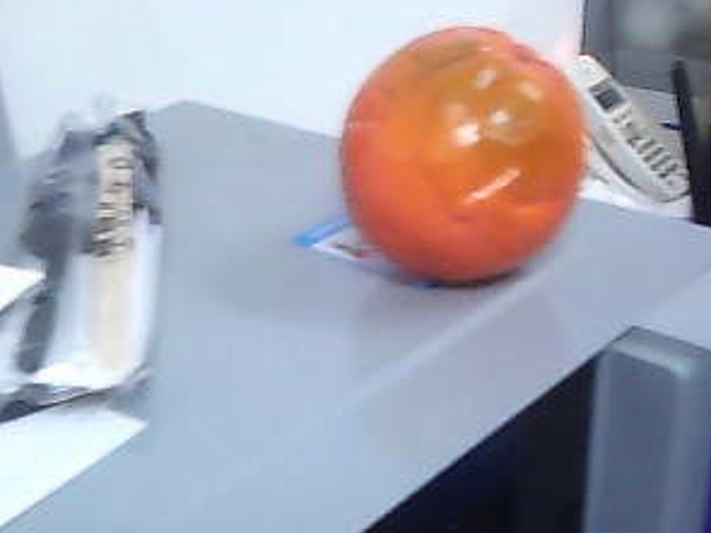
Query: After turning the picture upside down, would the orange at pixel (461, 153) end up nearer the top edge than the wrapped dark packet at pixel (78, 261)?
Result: no
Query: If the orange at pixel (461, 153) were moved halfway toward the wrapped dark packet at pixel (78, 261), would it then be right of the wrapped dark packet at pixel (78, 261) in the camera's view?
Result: yes
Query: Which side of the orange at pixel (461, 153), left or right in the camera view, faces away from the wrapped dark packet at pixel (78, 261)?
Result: right
